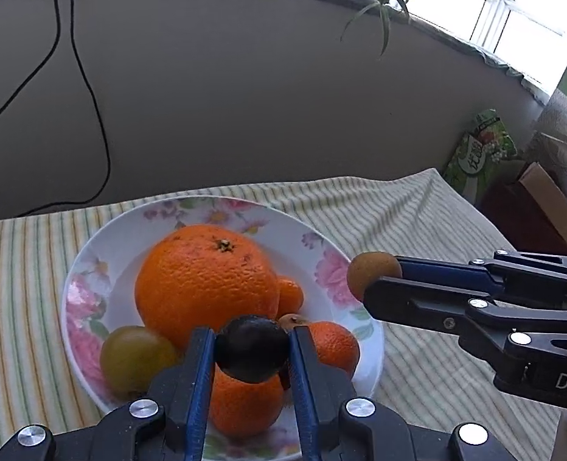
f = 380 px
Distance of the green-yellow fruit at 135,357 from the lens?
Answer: 13.7 cm
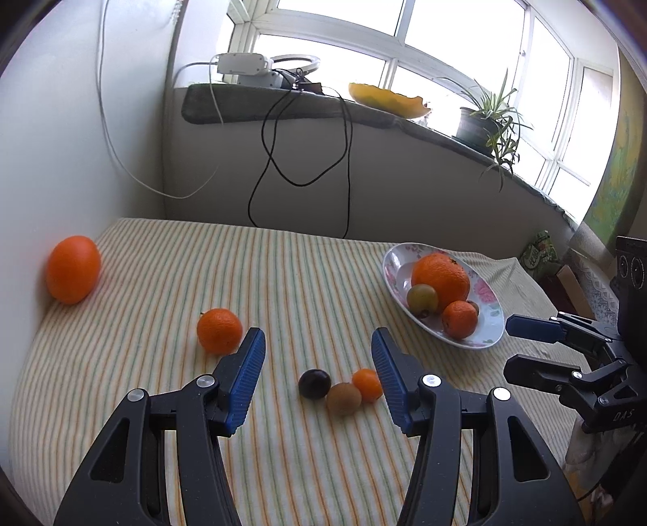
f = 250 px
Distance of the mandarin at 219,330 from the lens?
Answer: 17.2 cm
